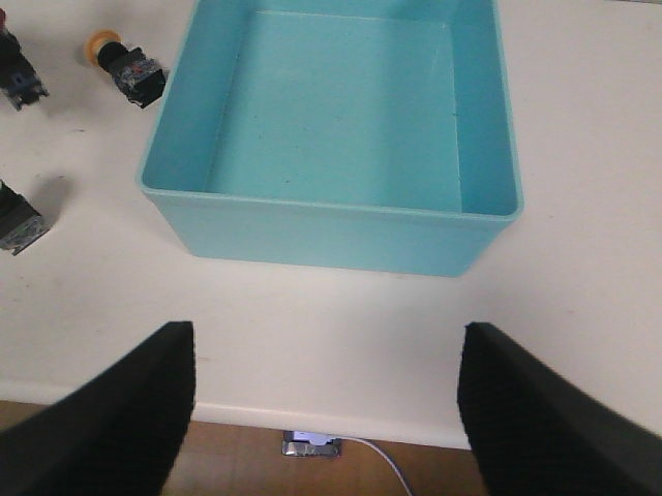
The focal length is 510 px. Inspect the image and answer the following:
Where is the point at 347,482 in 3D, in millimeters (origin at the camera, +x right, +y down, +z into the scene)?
(37, 467, 972)

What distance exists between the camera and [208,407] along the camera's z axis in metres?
0.35

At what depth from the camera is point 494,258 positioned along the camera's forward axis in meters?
0.41

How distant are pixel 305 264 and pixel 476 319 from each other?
5.42 inches

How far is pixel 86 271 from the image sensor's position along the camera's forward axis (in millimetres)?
395

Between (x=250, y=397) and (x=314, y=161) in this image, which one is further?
(x=314, y=161)

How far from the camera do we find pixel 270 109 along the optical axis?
47.4cm

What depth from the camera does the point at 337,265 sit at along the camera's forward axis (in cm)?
39.8

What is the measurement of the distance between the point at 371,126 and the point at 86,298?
0.28 metres

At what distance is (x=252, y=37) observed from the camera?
0.52 m

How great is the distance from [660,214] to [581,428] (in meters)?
0.45

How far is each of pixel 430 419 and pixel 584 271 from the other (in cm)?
17.8

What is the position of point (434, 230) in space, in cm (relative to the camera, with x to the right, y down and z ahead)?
(6.9, -0.3, 32.9)

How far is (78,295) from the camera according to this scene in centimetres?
38.5

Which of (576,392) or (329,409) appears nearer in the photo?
(576,392)

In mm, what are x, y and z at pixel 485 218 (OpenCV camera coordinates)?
(96, -11, 309)

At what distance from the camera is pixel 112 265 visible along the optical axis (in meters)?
0.40

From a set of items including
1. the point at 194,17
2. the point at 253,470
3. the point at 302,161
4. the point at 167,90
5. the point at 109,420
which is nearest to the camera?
the point at 109,420

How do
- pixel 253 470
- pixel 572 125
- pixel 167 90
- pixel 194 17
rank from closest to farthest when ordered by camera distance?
pixel 167 90, pixel 194 17, pixel 572 125, pixel 253 470

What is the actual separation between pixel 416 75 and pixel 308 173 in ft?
0.51

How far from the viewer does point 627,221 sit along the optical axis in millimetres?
437

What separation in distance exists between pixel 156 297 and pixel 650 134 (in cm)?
46.4
